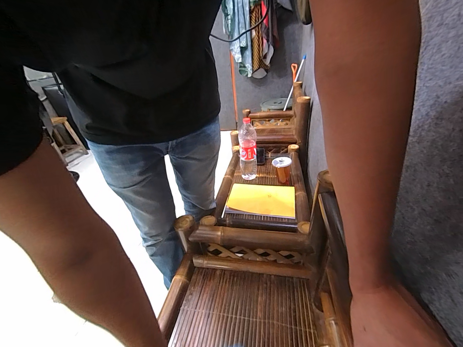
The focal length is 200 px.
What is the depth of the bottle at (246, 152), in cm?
101.0
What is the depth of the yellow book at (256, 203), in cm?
91.2
